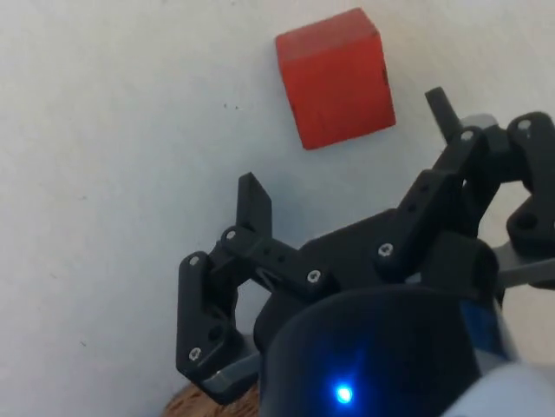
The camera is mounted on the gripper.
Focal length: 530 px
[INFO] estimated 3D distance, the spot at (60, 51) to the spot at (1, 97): 5 cm
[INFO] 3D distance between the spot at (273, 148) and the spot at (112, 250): 14 cm
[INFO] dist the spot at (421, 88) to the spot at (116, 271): 24 cm
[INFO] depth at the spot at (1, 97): 30 cm
